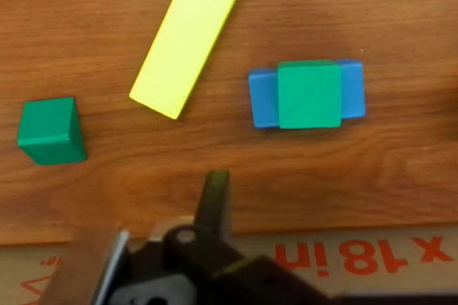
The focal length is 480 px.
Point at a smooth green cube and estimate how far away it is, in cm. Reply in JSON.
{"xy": [309, 94], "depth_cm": 22.4}
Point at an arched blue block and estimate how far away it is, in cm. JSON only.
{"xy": [354, 89], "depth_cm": 24.9}
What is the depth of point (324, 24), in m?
0.272
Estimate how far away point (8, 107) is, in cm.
28.3
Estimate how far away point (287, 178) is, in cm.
29.7
